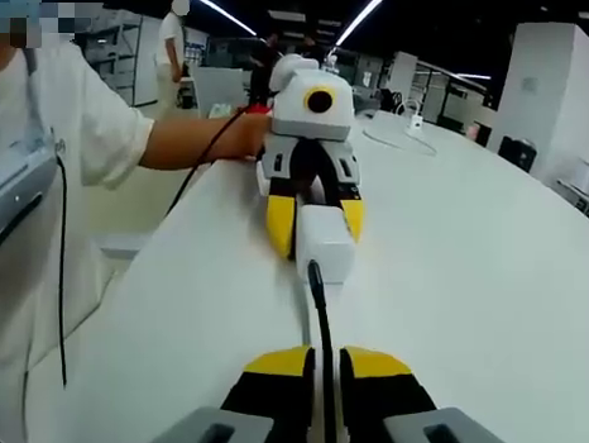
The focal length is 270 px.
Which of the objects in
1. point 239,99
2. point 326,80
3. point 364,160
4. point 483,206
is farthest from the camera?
point 239,99

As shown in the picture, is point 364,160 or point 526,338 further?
point 364,160

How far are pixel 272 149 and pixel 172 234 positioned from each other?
119 millimetres

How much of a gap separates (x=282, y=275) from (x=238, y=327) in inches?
2.09

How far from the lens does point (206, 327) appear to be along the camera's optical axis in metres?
0.136

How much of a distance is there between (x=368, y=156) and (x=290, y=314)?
1.341ft

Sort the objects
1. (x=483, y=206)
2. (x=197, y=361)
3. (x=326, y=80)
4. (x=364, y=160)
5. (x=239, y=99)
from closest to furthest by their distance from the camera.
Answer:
(x=197, y=361) < (x=326, y=80) < (x=483, y=206) < (x=364, y=160) < (x=239, y=99)

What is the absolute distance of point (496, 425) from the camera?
0.081 m

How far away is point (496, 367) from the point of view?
0.115 m

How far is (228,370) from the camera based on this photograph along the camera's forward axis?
0.378 ft

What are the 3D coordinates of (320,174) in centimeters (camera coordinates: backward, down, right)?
(-26.0, -4.7, 2.5)

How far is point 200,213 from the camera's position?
0.238 meters

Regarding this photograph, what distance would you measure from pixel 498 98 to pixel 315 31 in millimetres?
4525

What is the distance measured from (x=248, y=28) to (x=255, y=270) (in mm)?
6792

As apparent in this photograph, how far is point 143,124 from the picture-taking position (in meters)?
0.344

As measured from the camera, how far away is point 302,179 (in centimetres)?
28.1

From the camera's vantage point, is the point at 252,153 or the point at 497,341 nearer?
the point at 497,341

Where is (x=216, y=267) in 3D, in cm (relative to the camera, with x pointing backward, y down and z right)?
(-18.0, 3.1, -5.5)

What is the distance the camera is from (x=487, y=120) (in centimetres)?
272.0

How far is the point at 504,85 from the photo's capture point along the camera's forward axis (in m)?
2.258

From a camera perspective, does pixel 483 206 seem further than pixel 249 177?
Yes

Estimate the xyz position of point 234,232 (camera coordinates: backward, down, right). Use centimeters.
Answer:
(-21.9, 0.9, -5.0)

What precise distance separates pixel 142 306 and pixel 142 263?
0.042 metres
